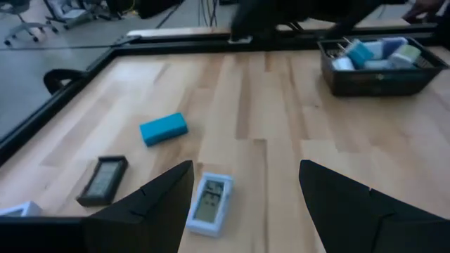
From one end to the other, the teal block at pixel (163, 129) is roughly 0.06 metres.
